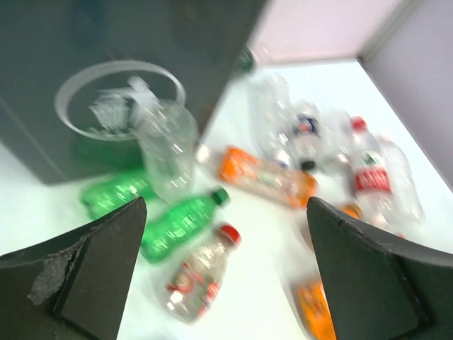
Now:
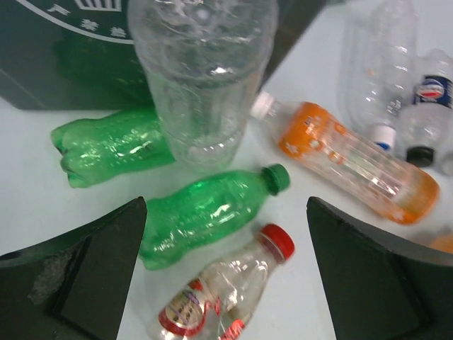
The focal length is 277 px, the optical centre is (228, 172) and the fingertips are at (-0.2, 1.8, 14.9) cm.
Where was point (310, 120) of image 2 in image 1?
[233, 157]
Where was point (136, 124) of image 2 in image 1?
[131, 180]
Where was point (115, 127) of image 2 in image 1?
[119, 184]
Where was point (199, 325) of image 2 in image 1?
[191, 287]
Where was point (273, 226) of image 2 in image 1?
[224, 225]
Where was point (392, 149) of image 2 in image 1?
[289, 165]
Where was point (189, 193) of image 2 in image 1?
[169, 214]
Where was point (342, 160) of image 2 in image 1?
[257, 178]
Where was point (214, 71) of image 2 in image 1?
[172, 146]
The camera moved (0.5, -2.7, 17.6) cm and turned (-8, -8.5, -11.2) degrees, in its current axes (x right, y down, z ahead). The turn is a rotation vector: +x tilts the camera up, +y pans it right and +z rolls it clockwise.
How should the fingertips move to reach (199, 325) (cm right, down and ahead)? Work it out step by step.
Same point in image 1: (191, 287)
Lens distortion: small
Corrected for the turn = (191, 287) rotated by (8, 8.5, 11.2) degrees = (216, 238)
Parallax in y = 238 − 325 = -87 px
Pixels from centre = 238 − 172 = 66 px
Depth = (focal length × move down − pixels from centre × move ahead) / parallax = (277 × (-2.7) − 66 × 17.6) / (-87) = (-747.9 − 1161.6) / (-87) = -1909.5 / (-87) = 21.9 cm
Right of the camera ≈ -2.4 cm
Down from the camera ≈ 12.2 cm
From the fingertips = (right, down, depth) − fingertips = (-2.4, 12.2, 21.9) − (-0.2, 1.8, 14.9) = (-2.2, 10.4, 7.0) cm
Between the fingers? no
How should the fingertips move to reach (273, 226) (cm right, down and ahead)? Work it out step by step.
Same point in image 1: (224, 225)
Lens distortion: small
Corrected for the turn = (224, 225) rotated by (8, 8.5, 11.2) degrees = (258, 188)
Parallax in y = 188 − 226 = -38 px
Pixels from centre = 188 − 172 = 16 px
Depth = (focal length × move down − pixels from centre × move ahead) / parallax = (277 × (-2.7) − 16 × 17.6) / (-38) = (-747.9 − 281.6) / (-38) = -1029.5 / (-38) = 27.1 cm
Right of the camera = (x − centre x) × depth / focal length = (273 − 228) × 27.1 / 277 = 4.4 cm
Down from the camera = (y − centre y) × depth / focal length = (226 − 172) × 27.1 / 277 = 5.3 cm
From the fingertips = (right, down, depth) − fingertips = (4.4, 5.3, 27.1) − (-0.2, 1.8, 14.9) = (4.6, 3.5, 12.2) cm
Between the fingers? no
